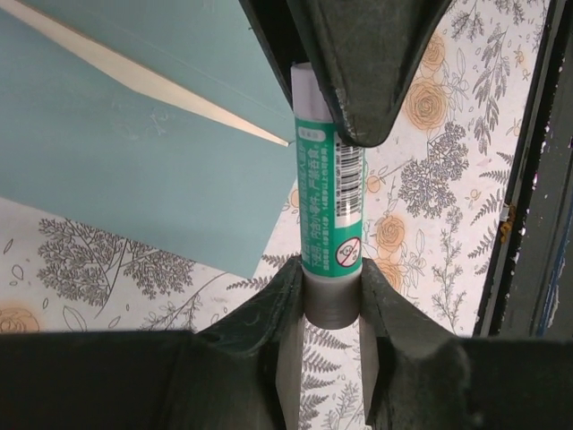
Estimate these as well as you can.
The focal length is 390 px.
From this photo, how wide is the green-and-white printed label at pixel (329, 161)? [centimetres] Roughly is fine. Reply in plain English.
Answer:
The green-and-white printed label at pixel (329, 161) is roughly 2 centimetres across.
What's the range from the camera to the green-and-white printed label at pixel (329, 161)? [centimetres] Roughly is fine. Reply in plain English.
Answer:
The green-and-white printed label at pixel (329, 161) sits 10 centimetres from the camera.
